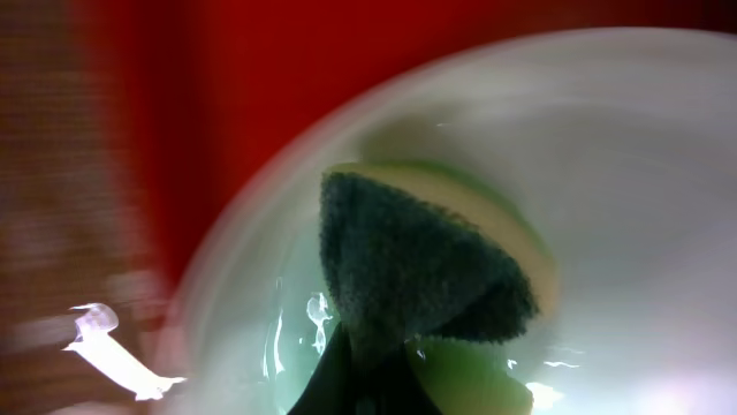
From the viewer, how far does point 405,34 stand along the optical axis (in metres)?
0.087

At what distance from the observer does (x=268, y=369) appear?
0.359ft

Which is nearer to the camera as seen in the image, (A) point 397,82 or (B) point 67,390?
(A) point 397,82

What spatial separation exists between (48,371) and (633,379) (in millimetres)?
177

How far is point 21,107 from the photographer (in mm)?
93

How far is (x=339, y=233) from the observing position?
89 millimetres

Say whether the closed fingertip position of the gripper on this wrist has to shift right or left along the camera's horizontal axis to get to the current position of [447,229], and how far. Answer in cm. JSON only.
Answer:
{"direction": "right", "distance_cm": 1.9}

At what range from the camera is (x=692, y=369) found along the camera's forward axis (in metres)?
0.106

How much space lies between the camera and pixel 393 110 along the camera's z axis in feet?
0.300

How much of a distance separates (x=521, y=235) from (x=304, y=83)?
0.067 meters

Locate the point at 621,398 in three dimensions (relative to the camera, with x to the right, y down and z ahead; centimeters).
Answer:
(7.5, 5.6, 10.9)

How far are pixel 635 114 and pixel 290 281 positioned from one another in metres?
0.097

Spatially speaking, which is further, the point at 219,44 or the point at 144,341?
the point at 144,341

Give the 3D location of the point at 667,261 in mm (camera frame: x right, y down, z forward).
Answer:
(79, 14, 98)

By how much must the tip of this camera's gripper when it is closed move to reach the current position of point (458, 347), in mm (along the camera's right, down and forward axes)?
(26, 5, 8)

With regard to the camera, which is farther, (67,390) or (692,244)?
(67,390)

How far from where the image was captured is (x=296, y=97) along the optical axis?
0.091 m

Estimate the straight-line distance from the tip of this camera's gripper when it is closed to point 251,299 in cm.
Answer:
3.5

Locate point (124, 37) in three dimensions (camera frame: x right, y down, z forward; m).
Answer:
(-0.058, -0.041, 0.088)

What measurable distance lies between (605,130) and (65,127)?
135mm

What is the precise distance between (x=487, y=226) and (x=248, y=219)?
0.203 ft

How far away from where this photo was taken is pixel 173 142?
9.4 cm

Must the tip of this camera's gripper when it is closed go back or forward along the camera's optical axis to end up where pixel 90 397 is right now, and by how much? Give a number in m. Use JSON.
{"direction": "forward", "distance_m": 0.022}

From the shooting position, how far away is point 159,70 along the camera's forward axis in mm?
90
